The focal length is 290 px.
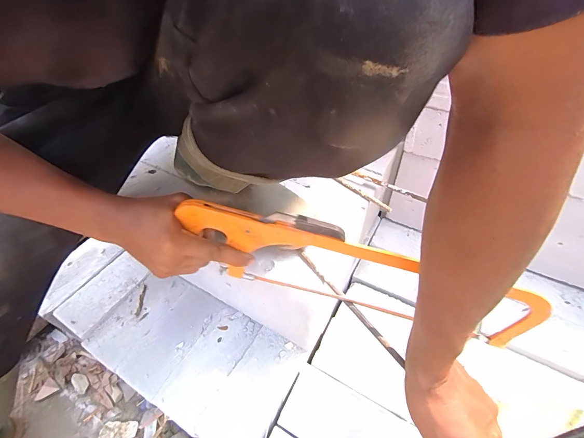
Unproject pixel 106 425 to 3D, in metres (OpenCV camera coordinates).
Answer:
(-0.403, 0.450, 0.638)

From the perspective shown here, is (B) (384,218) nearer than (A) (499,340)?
No

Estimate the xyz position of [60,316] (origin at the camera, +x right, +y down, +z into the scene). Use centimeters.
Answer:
(-46.2, 19.6, 58.7)

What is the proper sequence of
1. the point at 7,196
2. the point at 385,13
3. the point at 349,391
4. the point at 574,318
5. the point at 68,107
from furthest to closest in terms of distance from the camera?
1. the point at 574,318
2. the point at 349,391
3. the point at 68,107
4. the point at 7,196
5. the point at 385,13

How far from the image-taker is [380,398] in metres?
0.48

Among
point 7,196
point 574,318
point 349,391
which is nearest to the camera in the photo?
point 7,196

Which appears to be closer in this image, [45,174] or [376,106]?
[376,106]

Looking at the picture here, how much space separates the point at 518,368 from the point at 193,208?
592 millimetres

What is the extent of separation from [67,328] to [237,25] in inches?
27.72

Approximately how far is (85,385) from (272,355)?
50.1 cm

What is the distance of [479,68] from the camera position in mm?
133

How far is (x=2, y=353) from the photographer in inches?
16.70

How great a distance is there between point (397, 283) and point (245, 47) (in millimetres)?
601

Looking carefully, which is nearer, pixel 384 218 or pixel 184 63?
pixel 184 63

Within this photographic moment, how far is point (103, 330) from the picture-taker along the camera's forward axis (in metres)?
0.58

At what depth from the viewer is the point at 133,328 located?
583mm

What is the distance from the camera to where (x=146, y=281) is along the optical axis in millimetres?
642

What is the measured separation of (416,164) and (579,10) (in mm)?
532

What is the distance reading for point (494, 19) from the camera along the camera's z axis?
4.14 inches

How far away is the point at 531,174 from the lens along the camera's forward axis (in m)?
0.14

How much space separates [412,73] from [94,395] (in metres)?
0.89

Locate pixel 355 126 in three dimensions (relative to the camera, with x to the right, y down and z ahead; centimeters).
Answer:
(2.6, -3.8, 12.1)

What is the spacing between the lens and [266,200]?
442 millimetres
